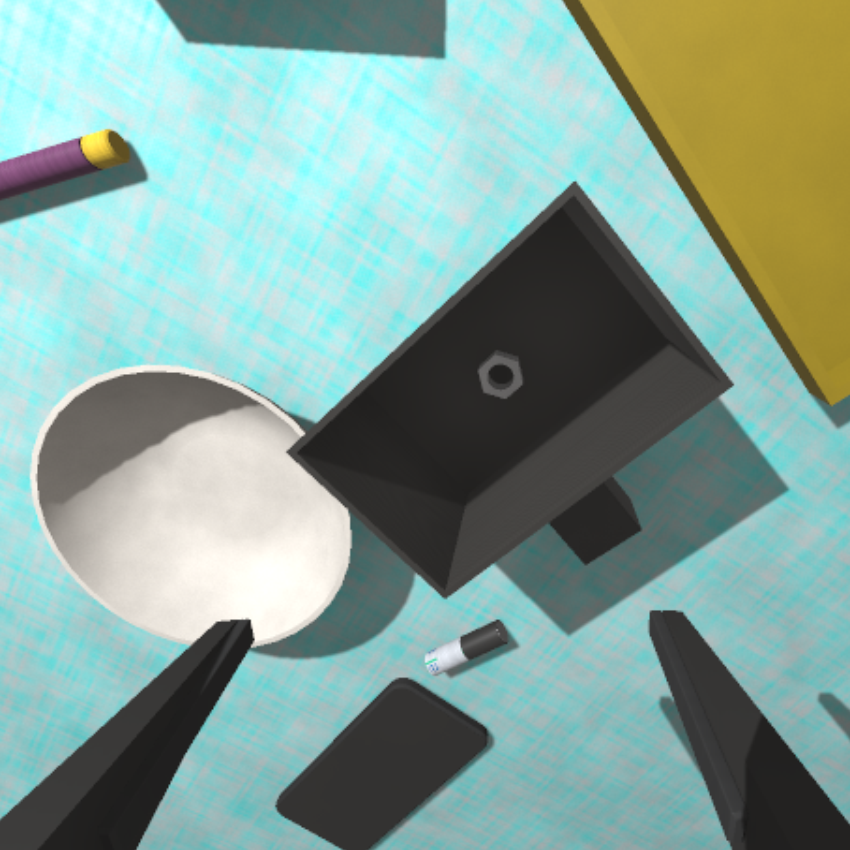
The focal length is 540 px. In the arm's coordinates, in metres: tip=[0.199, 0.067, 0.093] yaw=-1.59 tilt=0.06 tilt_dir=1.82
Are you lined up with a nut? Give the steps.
Nut: pixel (495, 386)
Going straight down, the gripper lands at: (502, 373)
Gap right in the image ~ -0.003 m
Gap up in the image ~ -0.005 m
Image right, in the arm's axes = (cos(yaw), sin(yaw)) = (cos(-1.59), sin(-1.59)) = (-0.019, -1.000)
Image up, in the arm's axes = (-sin(yaw), cos(yaw)) = (1.000, -0.019)
Move = gap right * image right + gap up * image up = -0.003 * (-0.019, -1.000) + (-0.005) * (1.000, -0.019) = (-0.005, 0.003) m
Goal = tip + move = (0.199, 0.067) + (-0.005, 0.003) = (0.194, 0.070) m
Length of the move = sqrt((-0.005)**2 + 0.003**2) = 0.006 m
Lined up (within 0.02 m)? 0.006 < 0.02, so yes
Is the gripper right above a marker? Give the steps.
Marker: pixel (17, 176)
Going straight down, the gripper lands at: (502, 373)
Gap right in the image ~ -0.208 m
Gap up in the image ~ 0.090 m
Image right, in the arm's axes = (cos(yaw), sin(yaw)) = (cos(-1.59), sin(-1.59)) = (-0.019, -1.000)
Image up, in the arm's axes = (-sin(yaw), cos(yaw)) = (1.000, -0.019)
Move = gap right * image right + gap up * image up = -0.208 * (-0.019, -1.000) + 0.090 * (1.000, -0.019) = (0.094, 0.206) m
Goal = tip + move = (0.199, 0.067) + (0.094, 0.206) = (0.293, 0.273) m
Length of the move = sqrt(0.094**2 + 0.206**2) = 0.226 m
Lined up (within 0.02 m)? 0.226 >= 0.02, so no
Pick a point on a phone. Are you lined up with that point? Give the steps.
Phone: pixel (382, 766)
Going straight down, the gripper lands at: (502, 373)
Gap right in the image ~ -0.082 m
Gap up in the image ~ -0.264 m
Image right, in the arm's axes = (cos(yaw), sin(yaw)) = (cos(-1.59), sin(-1.59)) = (-0.019, -1.000)
Image up, in the arm's axes = (-sin(yaw), cos(yaw)) = (1.000, -0.019)
Move = gap right * image right + gap up * image up = -0.082 * (-0.019, -1.000) + (-0.264) * (1.000, -0.019) = (-0.262, 0.087) m
Goal = tip + move = (0.199, 0.067) + (-0.262, 0.087) = (-0.063, 0.154) m
Length of the move = sqrt((-0.262)**2 + 0.087**2) = 0.276 m
Lined up (within 0.02 m)? 0.276 >= 0.02, so no
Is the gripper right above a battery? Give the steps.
Battery: pixel (467, 648)
Going straight down, the gripper lands at: (502, 373)
Gap right in the image ~ -0.022 m
Gap up in the image ~ -0.160 m
Image right, in the arm's axes = (cos(yaw), sin(yaw)) = (cos(-1.59), sin(-1.59)) = (-0.019, -1.000)
Image up, in the arm's axes = (-sin(yaw), cos(yaw)) = (1.000, -0.019)
Move = gap right * image right + gap up * image up = -0.022 * (-0.019, -1.000) + (-0.160) * (1.000, -0.019) = (-0.160, 0.025) m
Goal = tip + move = (0.199, 0.067) + (-0.160, 0.025) = (0.039, 0.092) m
Length of the move = sqrt((-0.160)**2 + 0.025**2) = 0.162 m
Lined up (within 0.02 m)? 0.162 >= 0.02, so no
